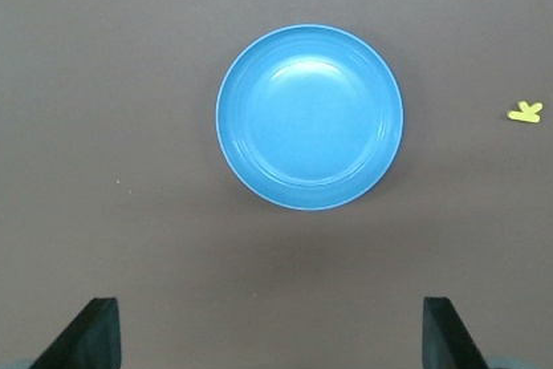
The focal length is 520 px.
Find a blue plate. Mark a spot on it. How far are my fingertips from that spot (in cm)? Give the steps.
Where the fingertips would meet: pixel (272, 309), depth ≈ 16.4 cm
Blue plate: pixel (308, 108), depth ≈ 55.8 cm
Forward = object depth − fingertip depth = 55.8 − 16.4 = 39.4 cm
Right of the fingertips ≈ 1.4 cm
Down from the fingertips ≈ -6.9 cm
Straight-line distance = √(forward² + right² + down²) = √(39.4² + 1.4² + (-6.9)²) = 40.0 cm
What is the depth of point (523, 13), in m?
0.549
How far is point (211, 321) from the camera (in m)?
0.593
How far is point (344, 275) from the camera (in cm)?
58.2
